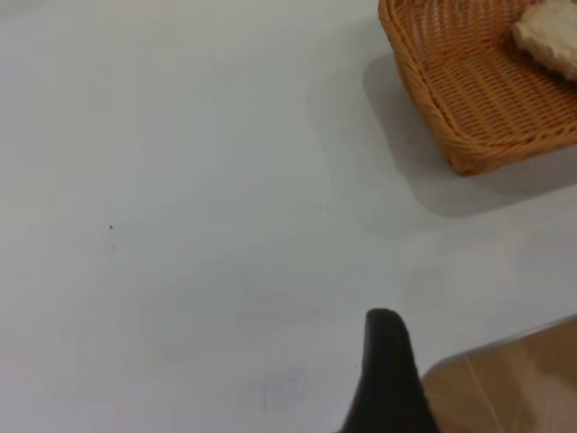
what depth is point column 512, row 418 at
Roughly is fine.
123cm
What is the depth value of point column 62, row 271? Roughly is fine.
49cm
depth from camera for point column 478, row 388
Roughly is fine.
127cm
